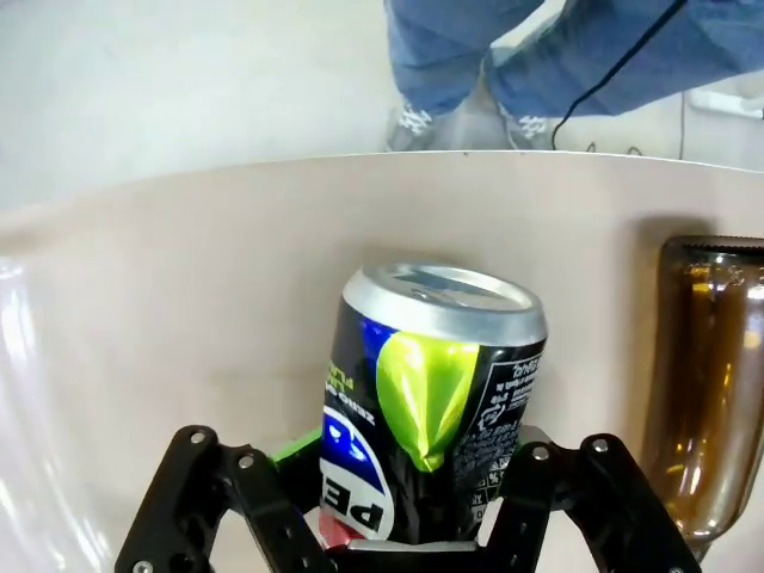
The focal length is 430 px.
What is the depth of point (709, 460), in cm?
11.1
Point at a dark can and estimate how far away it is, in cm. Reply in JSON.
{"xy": [438, 343], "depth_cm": 8.6}
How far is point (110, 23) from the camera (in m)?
0.91
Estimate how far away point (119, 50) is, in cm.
92.2
